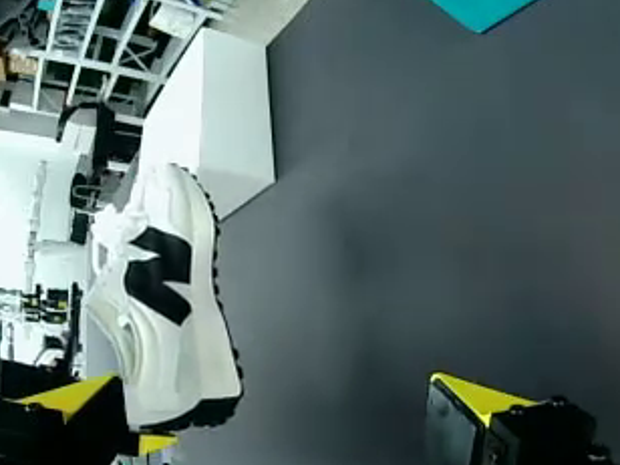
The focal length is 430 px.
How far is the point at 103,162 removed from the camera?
3360 mm

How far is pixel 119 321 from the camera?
330 millimetres

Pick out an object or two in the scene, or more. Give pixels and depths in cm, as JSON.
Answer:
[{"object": "shoe", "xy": [164, 298], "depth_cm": 33.9}]

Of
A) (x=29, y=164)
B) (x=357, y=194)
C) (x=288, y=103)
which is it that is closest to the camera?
(x=357, y=194)

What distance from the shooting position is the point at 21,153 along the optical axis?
155.49 inches

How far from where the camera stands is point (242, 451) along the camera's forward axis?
692 mm

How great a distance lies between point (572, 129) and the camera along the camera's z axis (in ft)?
1.038

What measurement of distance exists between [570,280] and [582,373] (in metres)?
0.079

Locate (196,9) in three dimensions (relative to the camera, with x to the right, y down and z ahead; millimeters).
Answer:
(-917, -1862, 3074)

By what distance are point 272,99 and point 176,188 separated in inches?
15.76

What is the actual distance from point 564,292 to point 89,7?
3.869 meters

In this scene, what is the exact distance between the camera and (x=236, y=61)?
73.0 centimetres

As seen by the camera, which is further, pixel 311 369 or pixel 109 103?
pixel 109 103

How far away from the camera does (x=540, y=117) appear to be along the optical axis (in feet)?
1.130

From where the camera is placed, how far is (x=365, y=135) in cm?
53.9

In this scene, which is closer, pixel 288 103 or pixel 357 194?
pixel 357 194

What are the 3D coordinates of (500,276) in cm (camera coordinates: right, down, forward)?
(17.8, 4.1, 36.7)

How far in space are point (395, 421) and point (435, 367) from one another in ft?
0.281
